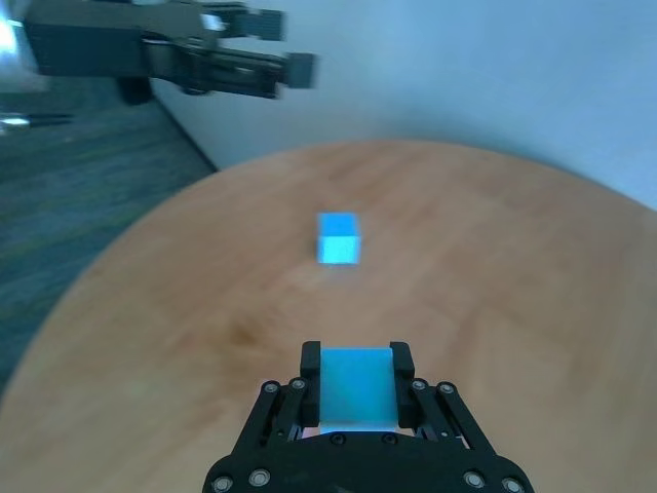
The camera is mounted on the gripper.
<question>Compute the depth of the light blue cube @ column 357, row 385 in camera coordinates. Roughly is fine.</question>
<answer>148 mm</answer>
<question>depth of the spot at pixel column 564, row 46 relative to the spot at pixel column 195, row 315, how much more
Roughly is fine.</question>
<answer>135 mm</answer>
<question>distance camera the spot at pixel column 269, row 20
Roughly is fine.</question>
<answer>290 mm</answer>
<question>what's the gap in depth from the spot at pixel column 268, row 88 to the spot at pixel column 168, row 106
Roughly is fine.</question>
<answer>1780 mm</answer>
